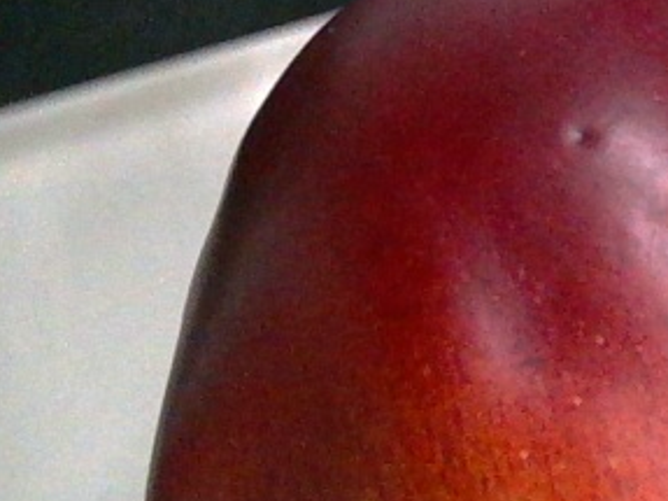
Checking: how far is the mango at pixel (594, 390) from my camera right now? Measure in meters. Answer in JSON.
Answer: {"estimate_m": 0.058}
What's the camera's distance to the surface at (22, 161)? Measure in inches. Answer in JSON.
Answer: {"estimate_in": 9.8}
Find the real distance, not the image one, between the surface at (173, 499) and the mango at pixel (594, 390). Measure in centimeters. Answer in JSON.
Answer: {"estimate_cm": 3.3}
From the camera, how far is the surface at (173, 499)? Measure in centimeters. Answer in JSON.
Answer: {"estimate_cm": 7.2}
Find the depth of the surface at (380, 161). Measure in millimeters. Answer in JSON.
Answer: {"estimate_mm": 67}
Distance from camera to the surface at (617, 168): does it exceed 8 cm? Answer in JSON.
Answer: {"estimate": false}
